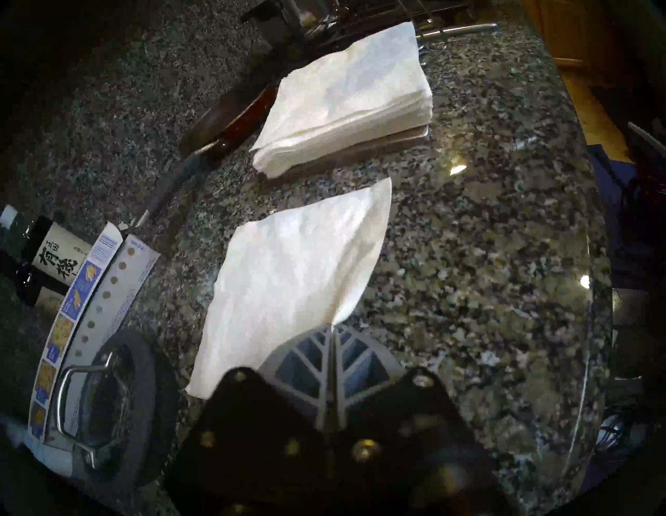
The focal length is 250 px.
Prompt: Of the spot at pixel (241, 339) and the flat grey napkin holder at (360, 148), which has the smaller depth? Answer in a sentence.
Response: It looks like the spot at pixel (241, 339) is nearer.

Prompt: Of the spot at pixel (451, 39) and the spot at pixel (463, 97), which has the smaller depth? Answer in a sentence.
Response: It looks like the spot at pixel (463, 97) is nearer.

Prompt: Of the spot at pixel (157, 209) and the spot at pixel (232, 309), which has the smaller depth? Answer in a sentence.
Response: It looks like the spot at pixel (232, 309) is nearer.

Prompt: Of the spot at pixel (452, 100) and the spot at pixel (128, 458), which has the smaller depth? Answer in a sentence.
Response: It looks like the spot at pixel (128, 458) is nearer.

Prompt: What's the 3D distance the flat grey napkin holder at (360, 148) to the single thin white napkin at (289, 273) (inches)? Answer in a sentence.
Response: I get 5.0 inches.

